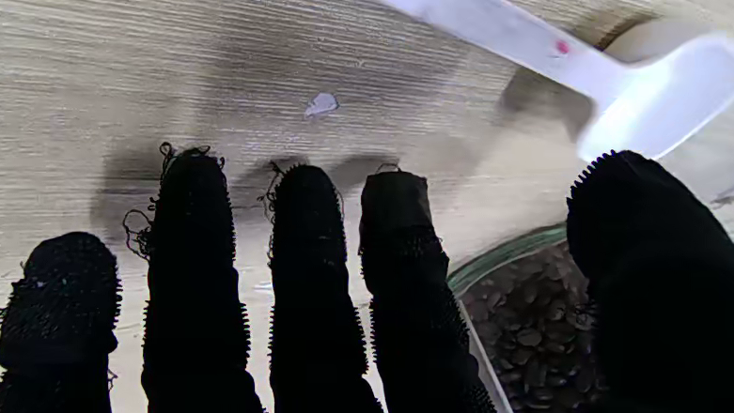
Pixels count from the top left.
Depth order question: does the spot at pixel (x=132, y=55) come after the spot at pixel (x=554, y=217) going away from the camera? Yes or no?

No

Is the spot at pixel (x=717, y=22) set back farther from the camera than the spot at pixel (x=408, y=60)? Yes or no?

Yes

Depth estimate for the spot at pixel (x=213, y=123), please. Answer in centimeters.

The spot at pixel (x=213, y=123) lies at roughly 12.1 cm from the camera.

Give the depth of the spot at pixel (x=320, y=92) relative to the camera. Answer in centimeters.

Relative to the camera, the spot at pixel (x=320, y=92) sits at a depth of 12.5 cm.

